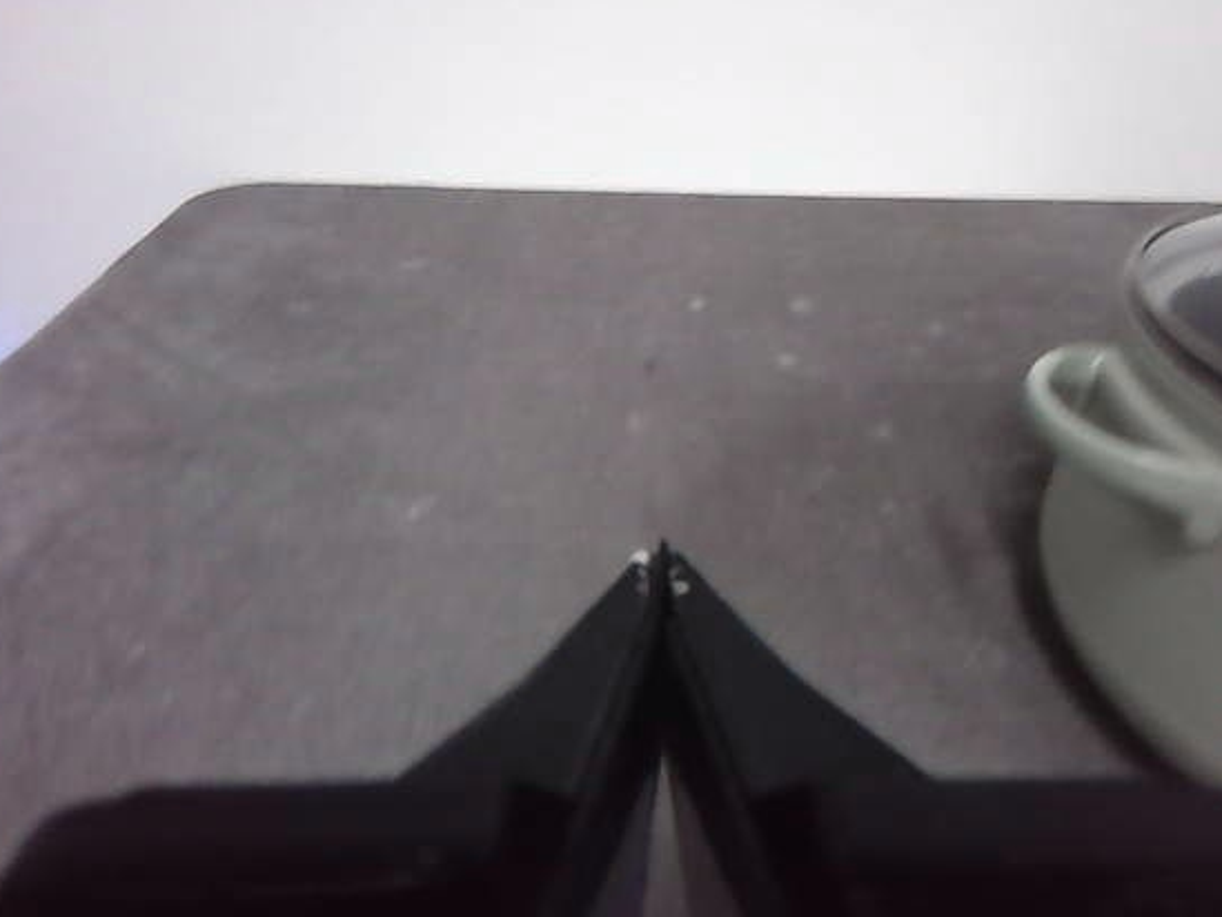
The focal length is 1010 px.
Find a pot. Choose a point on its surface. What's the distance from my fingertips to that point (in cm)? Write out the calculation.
Where the fingertips would meet: pixel (659, 588), depth ≈ 13.3 cm
Pot: pixel (1211, 608), depth ≈ 27.8 cm
Forward = object depth - fingertip depth = 27.8 - 13.3 = 14.5 cm
Right of the fingertips ≈ 15.1 cm
Down from the fingertips ≈ 3.5 cm
Straight-line distance = √(forward² + right² + down²) = √(14.5² + 15.1² + 3.5²) = 21.2 cm
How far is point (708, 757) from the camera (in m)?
0.088
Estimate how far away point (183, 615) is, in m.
0.381
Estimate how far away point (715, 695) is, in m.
0.092
